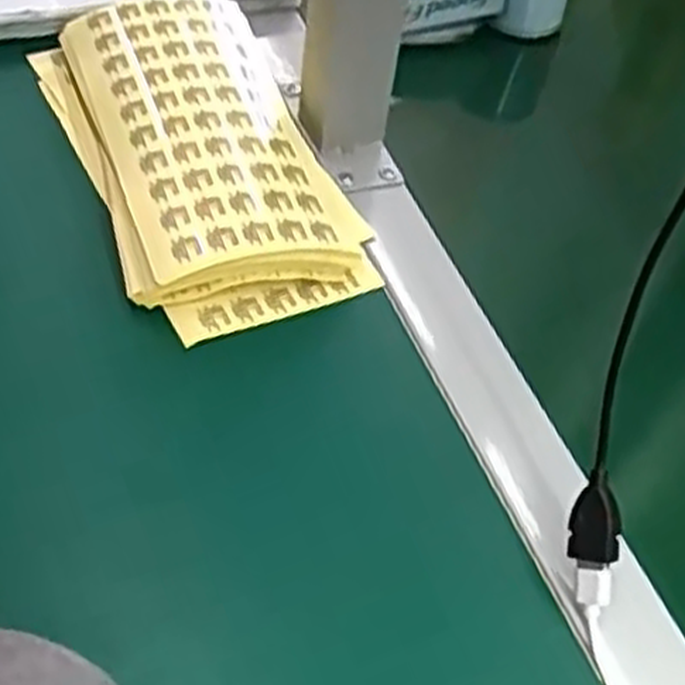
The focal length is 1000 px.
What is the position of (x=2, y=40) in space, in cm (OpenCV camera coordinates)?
(-20.0, -17.6, 60.2)

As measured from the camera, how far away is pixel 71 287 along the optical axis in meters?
0.68

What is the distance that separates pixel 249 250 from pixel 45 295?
0.28m

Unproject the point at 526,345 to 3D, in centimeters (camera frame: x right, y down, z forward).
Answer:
(19.3, 0.4, 107.0)

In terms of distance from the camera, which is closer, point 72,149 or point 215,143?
point 215,143

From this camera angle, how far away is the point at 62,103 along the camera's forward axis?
569 millimetres

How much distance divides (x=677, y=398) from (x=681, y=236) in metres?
0.15

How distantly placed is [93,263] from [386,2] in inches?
10.54

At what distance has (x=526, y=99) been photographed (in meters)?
0.71

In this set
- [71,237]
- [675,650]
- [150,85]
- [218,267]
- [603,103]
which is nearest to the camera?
[675,650]

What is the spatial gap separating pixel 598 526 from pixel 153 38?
14.19 inches

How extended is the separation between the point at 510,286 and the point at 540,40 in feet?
1.26

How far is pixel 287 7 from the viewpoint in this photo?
2.120ft

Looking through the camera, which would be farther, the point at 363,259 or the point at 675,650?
the point at 363,259

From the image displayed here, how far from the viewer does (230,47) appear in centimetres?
58.4

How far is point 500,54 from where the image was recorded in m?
0.67

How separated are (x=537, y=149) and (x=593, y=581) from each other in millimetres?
649

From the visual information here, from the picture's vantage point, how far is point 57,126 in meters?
0.60

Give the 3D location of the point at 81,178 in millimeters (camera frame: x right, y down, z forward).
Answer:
(-155, -97, 603)

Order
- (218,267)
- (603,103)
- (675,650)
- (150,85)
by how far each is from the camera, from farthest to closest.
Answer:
(603,103)
(150,85)
(218,267)
(675,650)

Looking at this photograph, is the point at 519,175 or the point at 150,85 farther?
the point at 519,175

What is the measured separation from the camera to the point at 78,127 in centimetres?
56.7

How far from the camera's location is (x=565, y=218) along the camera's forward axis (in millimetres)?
978
